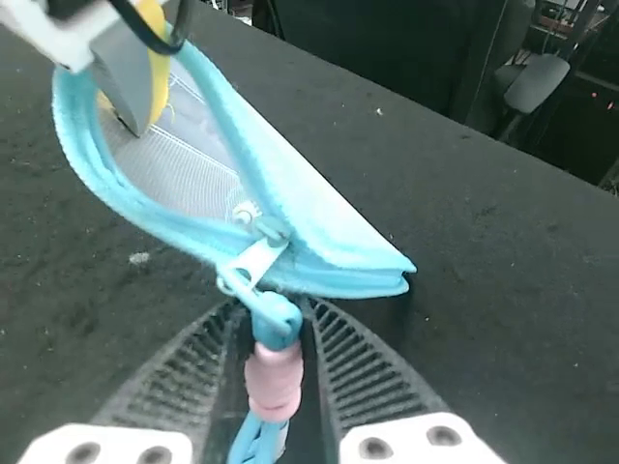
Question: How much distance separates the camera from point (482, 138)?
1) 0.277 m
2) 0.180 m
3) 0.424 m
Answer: 3

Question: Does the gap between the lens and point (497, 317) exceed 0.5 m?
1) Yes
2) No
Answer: 2

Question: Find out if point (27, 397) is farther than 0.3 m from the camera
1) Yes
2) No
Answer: 2

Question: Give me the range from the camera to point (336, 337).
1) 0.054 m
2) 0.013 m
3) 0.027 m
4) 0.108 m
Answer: 4

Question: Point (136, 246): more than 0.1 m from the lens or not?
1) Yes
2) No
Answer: 1

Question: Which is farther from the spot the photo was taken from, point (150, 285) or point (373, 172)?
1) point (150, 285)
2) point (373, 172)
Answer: 2

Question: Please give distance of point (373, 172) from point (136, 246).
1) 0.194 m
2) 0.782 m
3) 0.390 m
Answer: 1

